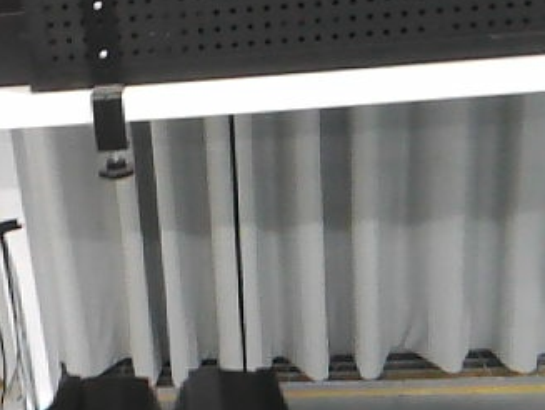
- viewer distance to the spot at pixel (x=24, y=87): 82 centimeters
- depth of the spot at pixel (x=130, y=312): 164 centimeters
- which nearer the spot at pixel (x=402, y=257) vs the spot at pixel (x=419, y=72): the spot at pixel (x=419, y=72)
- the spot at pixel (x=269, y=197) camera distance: 160 centimeters
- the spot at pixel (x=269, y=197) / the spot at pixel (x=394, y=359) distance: 49 centimeters
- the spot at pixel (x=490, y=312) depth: 177 centimeters
